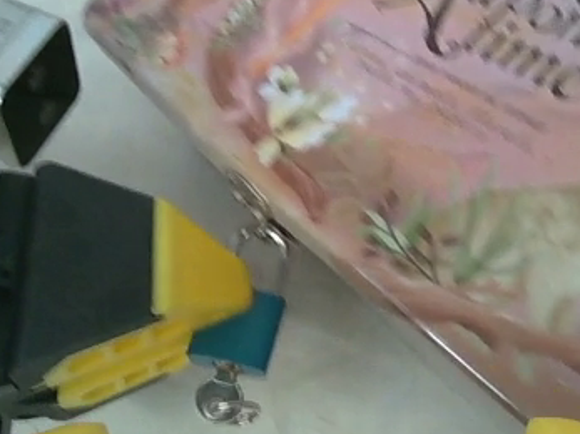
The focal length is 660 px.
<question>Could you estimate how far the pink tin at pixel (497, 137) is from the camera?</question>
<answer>0.165 meters.</answer>
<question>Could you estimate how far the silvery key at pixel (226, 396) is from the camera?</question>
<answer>0.254 meters.</answer>
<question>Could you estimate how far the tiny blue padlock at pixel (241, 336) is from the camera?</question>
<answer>0.212 meters.</answer>
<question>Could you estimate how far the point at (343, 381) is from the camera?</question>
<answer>0.241 meters.</answer>
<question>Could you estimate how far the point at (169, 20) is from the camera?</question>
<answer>0.238 meters.</answer>
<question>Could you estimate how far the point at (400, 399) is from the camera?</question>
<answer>0.230 meters.</answer>
